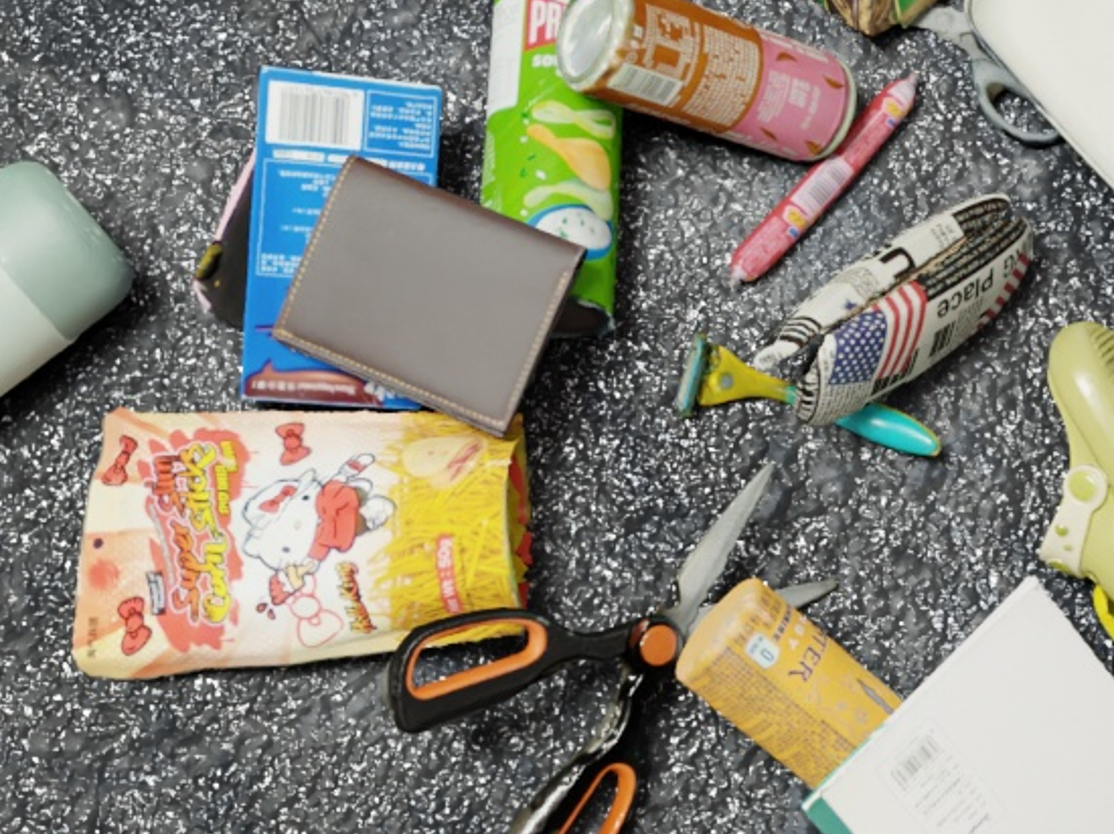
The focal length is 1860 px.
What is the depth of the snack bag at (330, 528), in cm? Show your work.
Opposite edges: (81, 542), (532, 548)
Physical span ≈ 21.0 cm
Span in the image = √((532 − 81)² + (548 − 542)²) = 451 px
Distance = focal length × physical span / span in the image = 1860 × 21.0 / 451 = 86.6 cm
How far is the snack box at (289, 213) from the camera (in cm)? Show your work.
Opposite edges: (347, 75), (325, 406)
Physical span ≈ 15.9 cm
Span in the image = √((347 − 325)² + (406 − 75)²) = 332 px
Distance = focal length × physical span / span in the image = 1860 × 15.9 / 332 = 89.1 cm
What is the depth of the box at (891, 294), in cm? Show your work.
Opposite edges: (767, 373), (1011, 201)
Physical span ≈ 14.5 cm
Span in the image = √((1011 − 767)² + (373 − 201)²) = 299 px
Distance = focal length × physical span / span in the image = 1860 × 14.5 / 299 = 90.2 cm
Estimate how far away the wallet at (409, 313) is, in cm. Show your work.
Opposite edges: (308, 245), (545, 345)
Physical span ≈ 11.8 cm
Span in the image = √((545 − 308)² + (345 − 245)²) = 257 px
Distance = focal length × physical span / span in the image = 1860 × 11.8 / 257 = 85.4 cm
